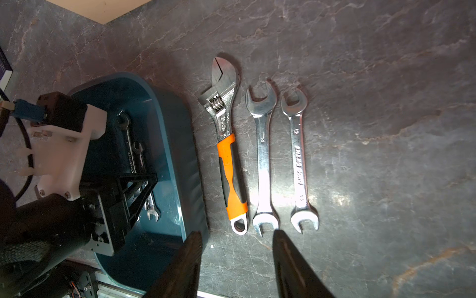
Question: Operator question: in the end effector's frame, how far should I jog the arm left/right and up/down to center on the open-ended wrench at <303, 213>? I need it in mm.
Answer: Shift 77mm right and 61mm down.

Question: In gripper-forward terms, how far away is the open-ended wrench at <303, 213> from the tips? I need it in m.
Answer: 0.08m more.

